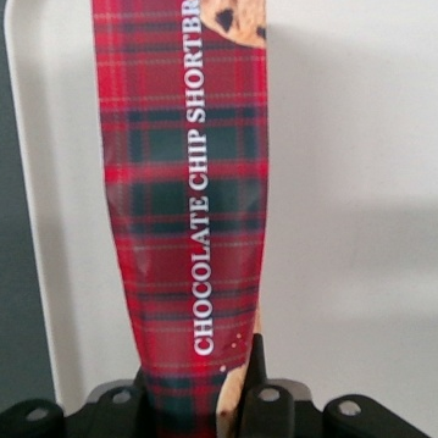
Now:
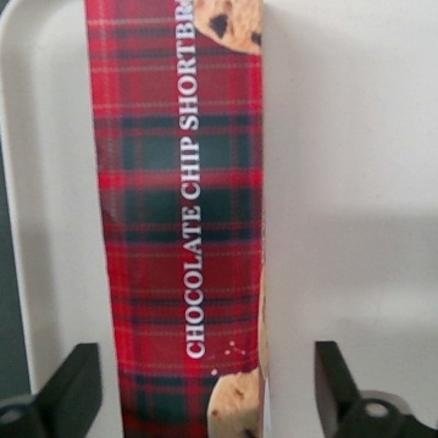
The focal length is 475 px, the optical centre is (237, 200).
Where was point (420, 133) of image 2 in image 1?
[393, 90]
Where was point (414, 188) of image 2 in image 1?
[388, 141]
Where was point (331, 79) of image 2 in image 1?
[310, 41]
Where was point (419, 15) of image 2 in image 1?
out of view
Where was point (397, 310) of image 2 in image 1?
[374, 254]
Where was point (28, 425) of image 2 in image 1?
on the gripper
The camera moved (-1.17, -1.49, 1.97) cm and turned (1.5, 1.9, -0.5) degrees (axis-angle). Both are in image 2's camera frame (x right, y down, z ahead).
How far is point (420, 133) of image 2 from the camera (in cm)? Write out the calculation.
Match in image 1: (393, 90)
Lens distortion: small
With the camera's turn undone = (393, 90) rotated by (-1.5, -1.9, 0.5) degrees = (376, 105)
Shift in x = 376 − 420 = -44 px
Pixels from centre = 376 − 237 = 139 px
Depth = (focal length × move right − pixels from centre × move ahead) ÷ shift = (475 × (-1.17) − 139 × 1.97) ÷ (-44) = (-555.75 − 273.83) ÷ (-44) = -829.58 ÷ (-44) = 18.9 cm
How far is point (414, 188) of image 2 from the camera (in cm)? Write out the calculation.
Match in image 1: (388, 141)
Lens distortion: small
With the camera's turn undone = (388, 141) rotated by (-1.5, -1.9, 0.5) degrees = (371, 155)
Shift in x = 371 − 414 = -43 px
Pixels from centre = 371 − 237 = 134 px
Depth = (focal length × move right − pixels from centre × move ahead) ÷ shift = (475 × (-1.17) − 134 × 1.97) ÷ (-43) = (-555.75 − 263.98) ÷ (-43) = -819.73 ÷ (-43) = 19.1 cm
